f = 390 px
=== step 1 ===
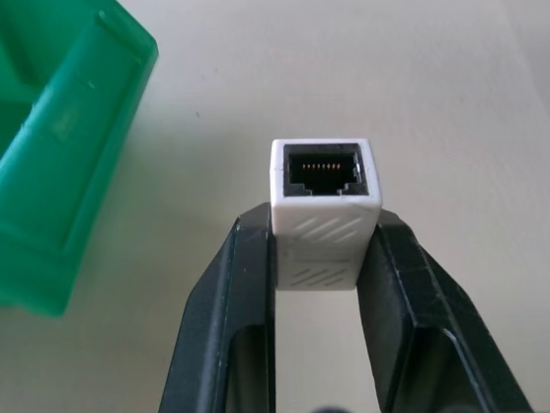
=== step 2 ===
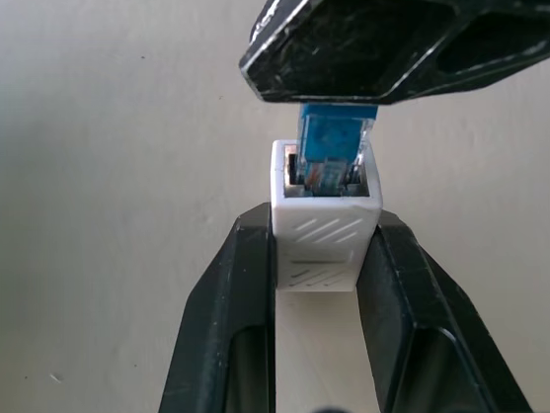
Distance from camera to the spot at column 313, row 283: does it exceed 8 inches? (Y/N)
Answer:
N
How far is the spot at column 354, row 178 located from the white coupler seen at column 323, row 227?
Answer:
Roughly 0.5 inches.
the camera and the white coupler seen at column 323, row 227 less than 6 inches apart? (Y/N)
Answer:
Y
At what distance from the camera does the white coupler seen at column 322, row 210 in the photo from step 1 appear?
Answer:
Roughly 2.9 inches.
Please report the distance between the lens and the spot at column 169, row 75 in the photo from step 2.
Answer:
It's about 4.3 inches away.
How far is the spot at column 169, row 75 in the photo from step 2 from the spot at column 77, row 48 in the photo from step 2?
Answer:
Estimated: 1.1 inches.
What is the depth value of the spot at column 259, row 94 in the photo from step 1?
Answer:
7.6 inches from the camera.
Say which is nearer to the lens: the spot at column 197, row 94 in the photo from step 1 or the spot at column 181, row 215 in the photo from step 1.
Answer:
The nearer one is the spot at column 181, row 215 in the photo from step 1.
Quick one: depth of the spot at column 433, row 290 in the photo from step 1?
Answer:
Looks like 2.6 inches.
